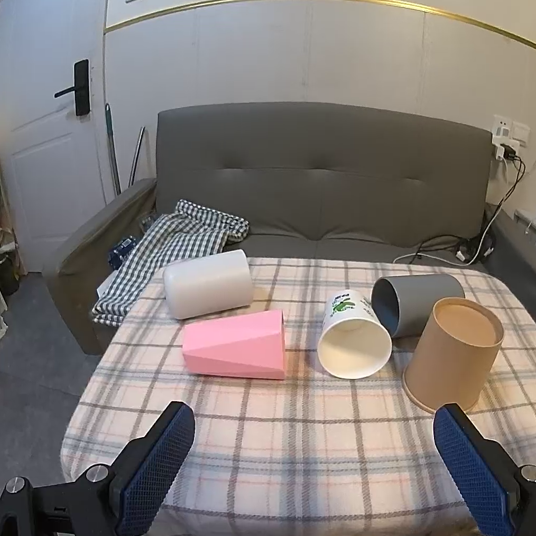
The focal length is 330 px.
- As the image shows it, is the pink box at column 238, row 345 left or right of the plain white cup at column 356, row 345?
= left
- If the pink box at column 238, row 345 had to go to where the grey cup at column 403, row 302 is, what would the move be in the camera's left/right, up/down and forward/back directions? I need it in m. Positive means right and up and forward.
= 0.16, 0.04, 0.05
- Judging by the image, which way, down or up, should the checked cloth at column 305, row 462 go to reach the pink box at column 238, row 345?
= up
